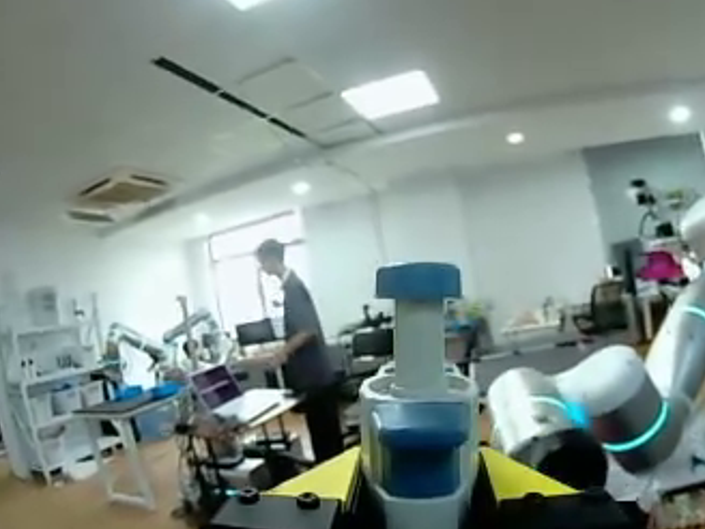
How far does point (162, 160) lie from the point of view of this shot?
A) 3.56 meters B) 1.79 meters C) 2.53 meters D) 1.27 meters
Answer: A
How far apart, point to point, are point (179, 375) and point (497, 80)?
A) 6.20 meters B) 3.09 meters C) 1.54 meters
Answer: B
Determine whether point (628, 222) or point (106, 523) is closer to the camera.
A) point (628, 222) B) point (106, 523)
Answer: B
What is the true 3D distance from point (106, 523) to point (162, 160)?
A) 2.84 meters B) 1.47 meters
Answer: A
